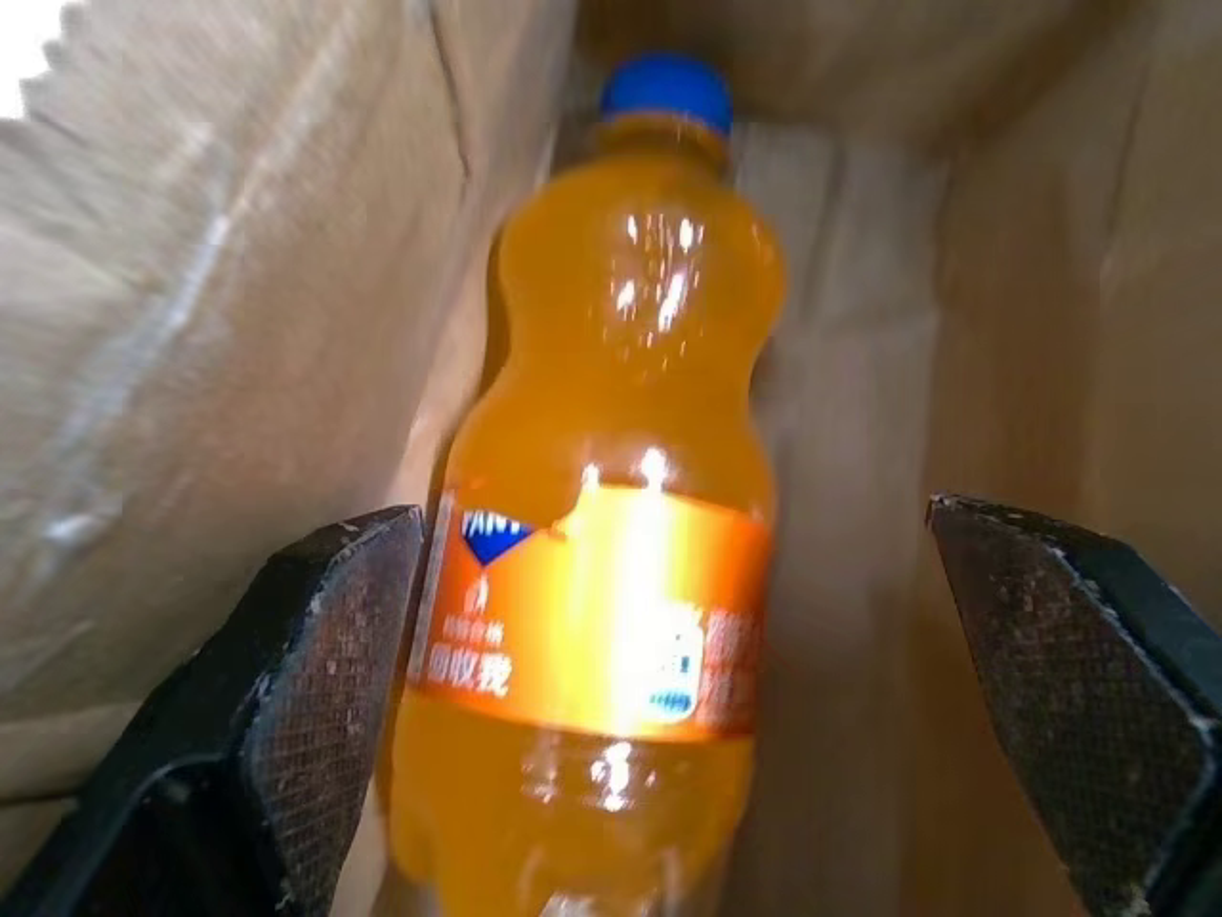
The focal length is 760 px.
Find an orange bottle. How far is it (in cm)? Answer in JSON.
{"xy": [575, 725], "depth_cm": 11.6}
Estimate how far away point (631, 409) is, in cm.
12.9
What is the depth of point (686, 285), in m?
0.138
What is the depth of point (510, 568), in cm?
12.1
